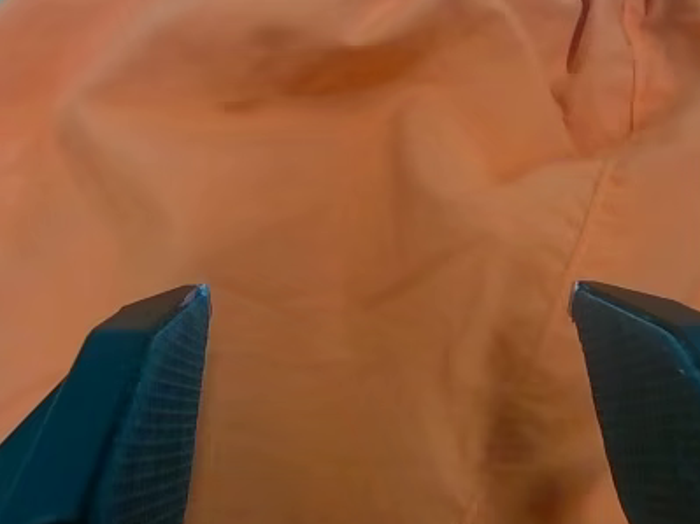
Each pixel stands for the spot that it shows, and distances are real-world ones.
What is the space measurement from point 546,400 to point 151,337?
68 mm

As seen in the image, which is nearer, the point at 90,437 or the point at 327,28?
the point at 90,437

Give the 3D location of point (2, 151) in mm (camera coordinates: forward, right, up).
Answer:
(158, -81, 26)

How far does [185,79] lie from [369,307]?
69 millimetres

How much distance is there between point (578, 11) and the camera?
0.170 meters

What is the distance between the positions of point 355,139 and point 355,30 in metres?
0.026

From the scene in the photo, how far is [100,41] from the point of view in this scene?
16.3 centimetres

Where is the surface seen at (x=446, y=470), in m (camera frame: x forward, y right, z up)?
(0.112, 0.015, -0.034)

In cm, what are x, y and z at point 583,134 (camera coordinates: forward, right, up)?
(15.3, 5.1, 2.8)

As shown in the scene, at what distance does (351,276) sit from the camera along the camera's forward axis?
136mm

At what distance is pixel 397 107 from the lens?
15.7 centimetres

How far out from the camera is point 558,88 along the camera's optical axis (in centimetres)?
16.0

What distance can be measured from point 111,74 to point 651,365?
12.7cm

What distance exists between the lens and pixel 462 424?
0.115 m

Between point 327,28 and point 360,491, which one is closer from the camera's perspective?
point 360,491

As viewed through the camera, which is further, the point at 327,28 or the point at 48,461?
the point at 327,28

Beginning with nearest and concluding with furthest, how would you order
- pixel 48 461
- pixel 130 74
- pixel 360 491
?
pixel 48 461 → pixel 360 491 → pixel 130 74

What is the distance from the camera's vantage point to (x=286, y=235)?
141mm

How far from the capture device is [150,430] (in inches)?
2.88

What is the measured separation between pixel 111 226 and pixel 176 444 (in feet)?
0.238

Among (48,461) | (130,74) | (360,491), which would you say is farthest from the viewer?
(130,74)

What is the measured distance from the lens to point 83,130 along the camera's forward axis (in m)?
0.151

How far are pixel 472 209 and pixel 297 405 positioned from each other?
4.9 centimetres
